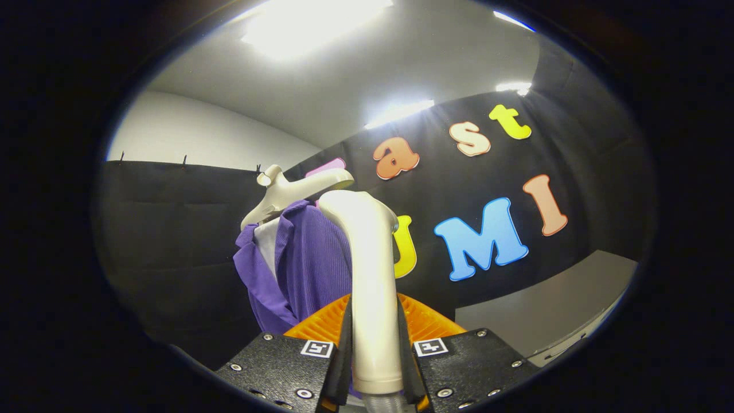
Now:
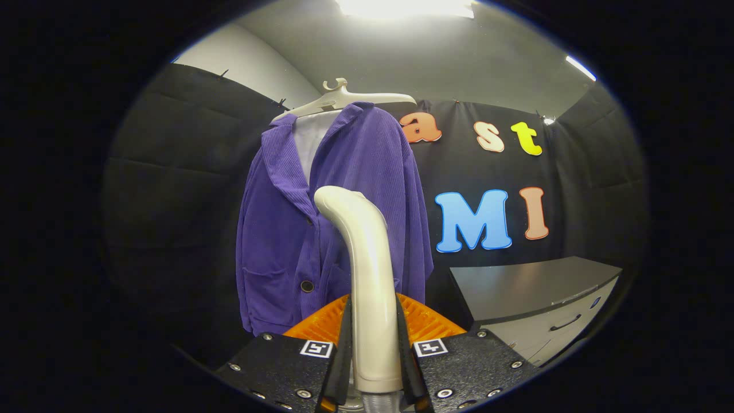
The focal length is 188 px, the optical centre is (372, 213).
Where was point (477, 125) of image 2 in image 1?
[452, 130]
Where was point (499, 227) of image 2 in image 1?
[510, 238]
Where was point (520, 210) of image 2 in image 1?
[529, 209]
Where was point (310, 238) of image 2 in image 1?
hidden
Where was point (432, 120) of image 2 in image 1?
[404, 143]
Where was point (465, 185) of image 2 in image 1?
[461, 205]
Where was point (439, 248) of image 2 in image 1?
[452, 277]
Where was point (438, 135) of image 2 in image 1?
[416, 159]
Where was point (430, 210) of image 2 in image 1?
[431, 245]
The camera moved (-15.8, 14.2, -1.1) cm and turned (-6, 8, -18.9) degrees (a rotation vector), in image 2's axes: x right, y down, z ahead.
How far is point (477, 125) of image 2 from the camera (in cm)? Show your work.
Same point in image 1: (452, 130)
Lens distortion: too large to triangulate
Estimated depth ≈ 84.4 cm
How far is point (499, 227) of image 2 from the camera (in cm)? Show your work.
Same point in image 1: (510, 238)
Lens distortion: too large to triangulate
Estimated depth ≈ 70.9 cm
